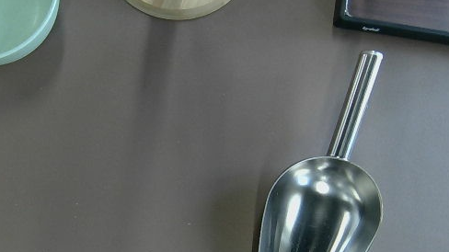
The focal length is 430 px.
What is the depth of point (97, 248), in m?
0.391
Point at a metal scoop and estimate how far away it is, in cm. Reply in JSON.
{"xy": [321, 219], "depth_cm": 37.4}
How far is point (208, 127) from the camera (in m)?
0.403
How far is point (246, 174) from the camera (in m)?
0.399
